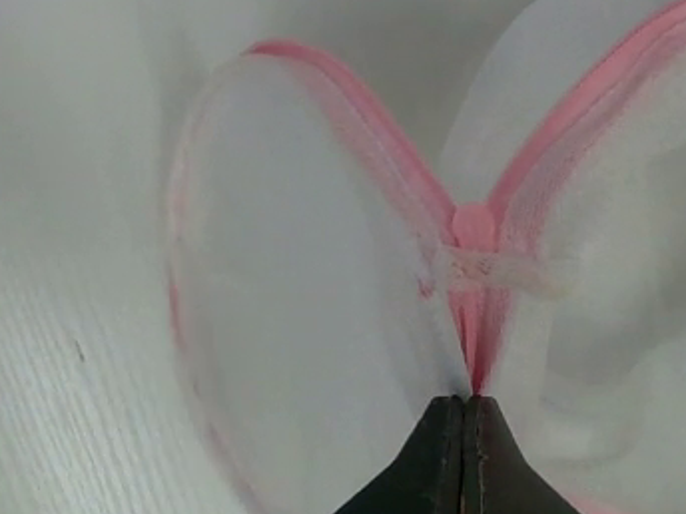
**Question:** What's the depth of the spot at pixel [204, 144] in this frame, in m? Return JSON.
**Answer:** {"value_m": 0.270}

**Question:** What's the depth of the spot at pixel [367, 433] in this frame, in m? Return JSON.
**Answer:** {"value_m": 0.275}

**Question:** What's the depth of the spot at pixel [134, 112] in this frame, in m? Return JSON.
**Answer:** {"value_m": 0.270}

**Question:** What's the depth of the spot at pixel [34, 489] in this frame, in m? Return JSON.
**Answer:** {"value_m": 0.286}

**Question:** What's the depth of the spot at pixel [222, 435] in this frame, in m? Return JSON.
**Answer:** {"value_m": 0.283}

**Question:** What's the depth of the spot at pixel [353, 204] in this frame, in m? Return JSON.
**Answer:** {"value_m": 0.260}

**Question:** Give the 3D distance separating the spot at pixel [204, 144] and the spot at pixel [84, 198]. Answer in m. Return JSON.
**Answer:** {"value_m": 0.043}

